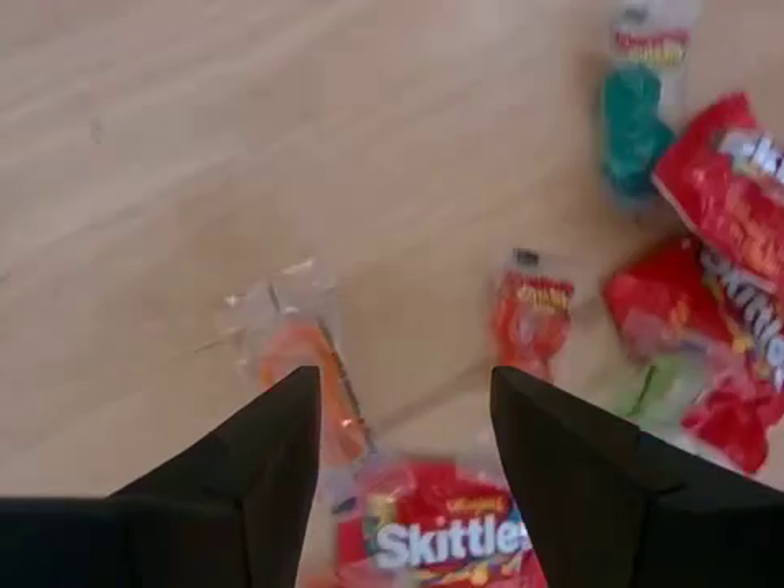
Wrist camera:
Prompt: Checking alignment with the red candy packet seen at (730, 178): does the arm go left or right? Tell me briefly.
Response: That's right.

Prompt: In the direction the gripper is pointing, how far off is the red candy packet seen at (730, 178) (cm)? Tell me briefly.
Response: That'd be 7.8 cm.

